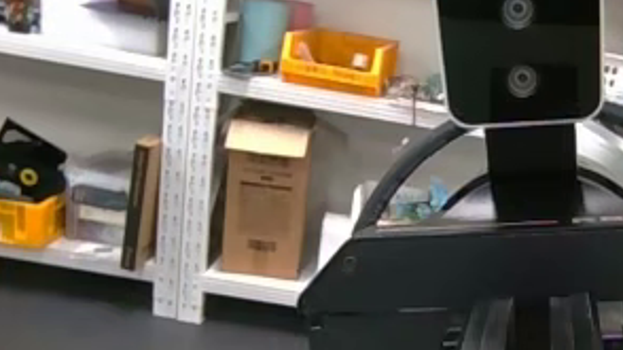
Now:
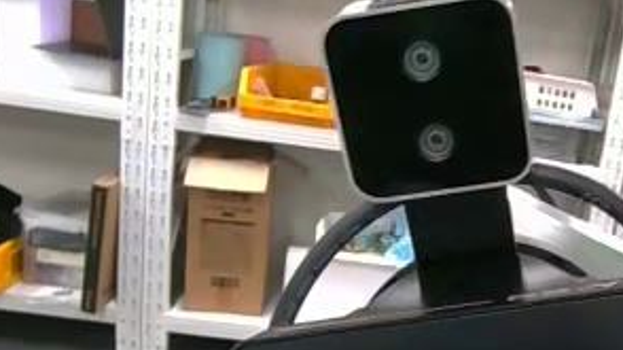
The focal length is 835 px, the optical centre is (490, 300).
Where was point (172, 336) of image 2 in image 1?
[208, 296]
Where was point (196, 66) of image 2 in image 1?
[240, 30]
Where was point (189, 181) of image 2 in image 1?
[230, 144]
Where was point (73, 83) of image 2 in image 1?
[119, 43]
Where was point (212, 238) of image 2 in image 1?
[251, 201]
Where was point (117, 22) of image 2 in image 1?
out of view
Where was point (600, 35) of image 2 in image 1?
out of view
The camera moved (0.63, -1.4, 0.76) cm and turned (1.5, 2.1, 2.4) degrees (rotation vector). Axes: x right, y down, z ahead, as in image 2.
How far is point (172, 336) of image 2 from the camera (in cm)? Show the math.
In image 1: (208, 296)
Lens distortion: small
With the camera's turn undone = (208, 296) rotated by (-1.5, -2.1, -2.4) degrees = (174, 331)
Parallax in y = 331 - 336 = -5 px, too small to triangulate
Depth by eye: about 265.7 cm
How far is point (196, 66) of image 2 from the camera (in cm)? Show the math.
In image 1: (240, 30)
Lens distortion: small
With the camera's turn undone = (240, 30) rotated by (-1.5, -2.1, -2.4) degrees = (198, 62)
Parallax in y = 62 - 66 = -4 px, too small to triangulate
Depth by eye: about 249.2 cm
